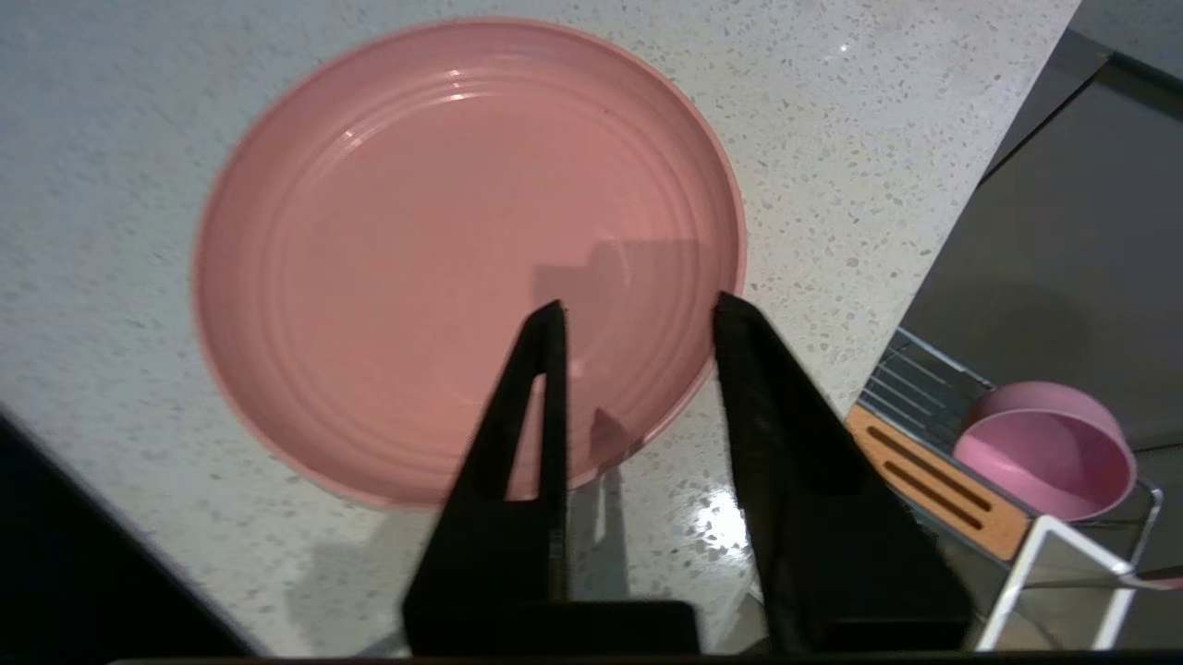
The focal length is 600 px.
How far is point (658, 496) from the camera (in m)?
0.211
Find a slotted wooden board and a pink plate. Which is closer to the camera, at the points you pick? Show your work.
Slotted wooden board: at (918, 472), depth ≈ 47.0 cm
Pink plate: at (482, 176), depth ≈ 24.8 cm
Comparison: 24.8 < 47.0
Closer to the camera: pink plate
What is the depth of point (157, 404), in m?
0.220
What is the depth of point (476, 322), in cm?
22.8
